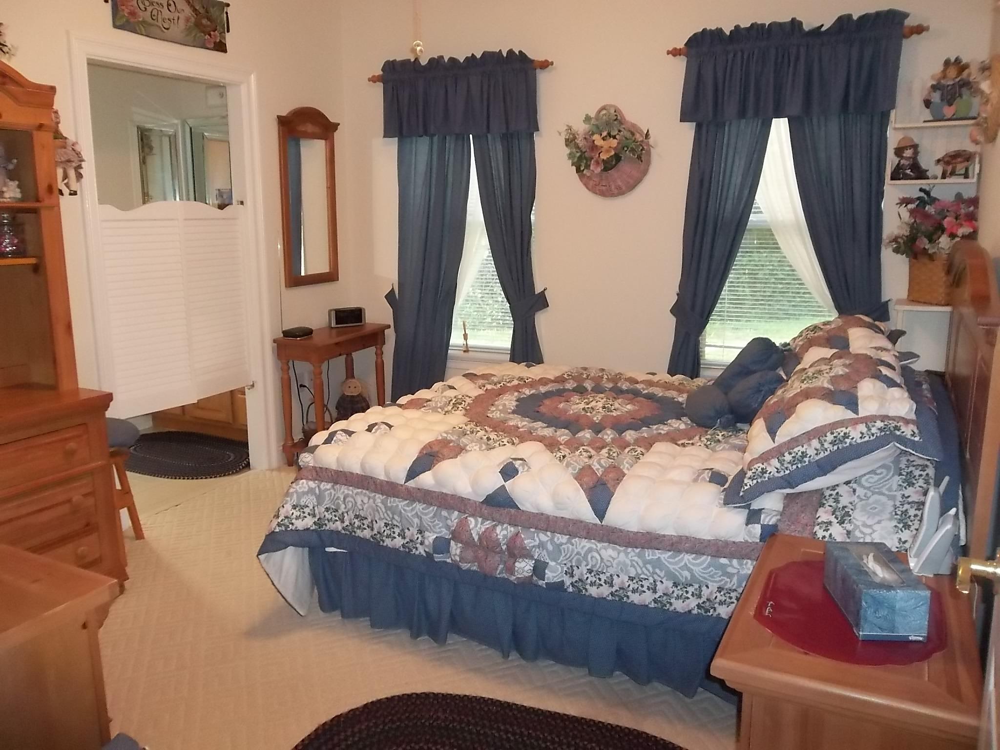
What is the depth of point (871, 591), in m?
1.574
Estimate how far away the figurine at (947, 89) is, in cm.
323.5
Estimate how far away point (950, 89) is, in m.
3.200
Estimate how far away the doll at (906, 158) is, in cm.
334.0
